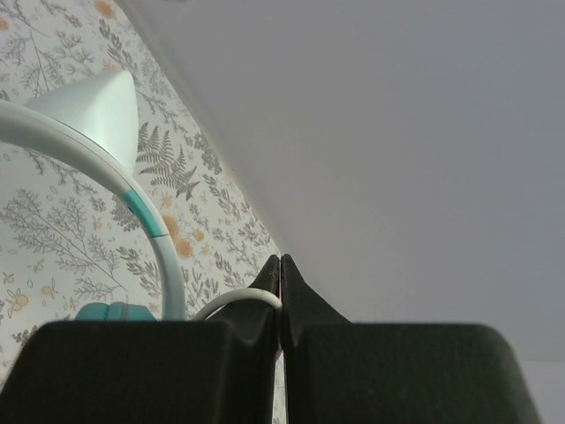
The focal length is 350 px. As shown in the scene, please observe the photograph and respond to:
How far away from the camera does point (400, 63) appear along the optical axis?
1.558 feet

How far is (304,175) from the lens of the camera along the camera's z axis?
631 mm

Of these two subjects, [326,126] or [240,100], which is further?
[240,100]

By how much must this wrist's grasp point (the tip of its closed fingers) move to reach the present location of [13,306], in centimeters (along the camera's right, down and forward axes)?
(-27.7, 7.4, 20.6)

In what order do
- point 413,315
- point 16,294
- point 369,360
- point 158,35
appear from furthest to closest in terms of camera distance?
1. point 413,315
2. point 158,35
3. point 16,294
4. point 369,360

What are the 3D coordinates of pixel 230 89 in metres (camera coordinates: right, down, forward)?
(-0.090, -0.219, 0.601)

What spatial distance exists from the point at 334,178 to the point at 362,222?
9.7cm

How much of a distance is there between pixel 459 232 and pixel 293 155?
1.010 ft

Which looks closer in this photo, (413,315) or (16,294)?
(16,294)

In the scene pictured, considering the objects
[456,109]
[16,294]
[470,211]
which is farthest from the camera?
[470,211]

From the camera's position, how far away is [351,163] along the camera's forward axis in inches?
22.93

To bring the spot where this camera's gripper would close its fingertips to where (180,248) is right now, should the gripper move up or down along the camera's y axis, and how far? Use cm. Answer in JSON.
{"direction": "down", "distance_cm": 3.1}

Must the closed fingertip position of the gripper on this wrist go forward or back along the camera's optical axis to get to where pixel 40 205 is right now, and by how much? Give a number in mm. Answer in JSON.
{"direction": "forward", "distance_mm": 247}

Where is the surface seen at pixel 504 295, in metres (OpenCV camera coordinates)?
(0.384, 0.138, 0.595)

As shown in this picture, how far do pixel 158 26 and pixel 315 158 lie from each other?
0.35 meters

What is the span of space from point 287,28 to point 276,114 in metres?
0.13

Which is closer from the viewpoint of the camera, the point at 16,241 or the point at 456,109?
the point at 16,241

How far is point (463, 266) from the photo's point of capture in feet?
1.96

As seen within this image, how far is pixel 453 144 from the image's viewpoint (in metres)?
0.50

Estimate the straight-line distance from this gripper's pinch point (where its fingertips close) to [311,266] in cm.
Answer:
60.1

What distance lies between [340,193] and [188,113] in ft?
1.00

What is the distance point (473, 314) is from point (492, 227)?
0.632 ft

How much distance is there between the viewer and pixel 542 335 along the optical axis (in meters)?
0.61

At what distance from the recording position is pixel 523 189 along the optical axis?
1.628ft

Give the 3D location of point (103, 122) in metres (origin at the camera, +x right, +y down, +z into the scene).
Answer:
(-0.077, -0.040, 0.148)

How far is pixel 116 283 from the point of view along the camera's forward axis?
17.34 inches

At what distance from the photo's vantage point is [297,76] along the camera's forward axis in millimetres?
542
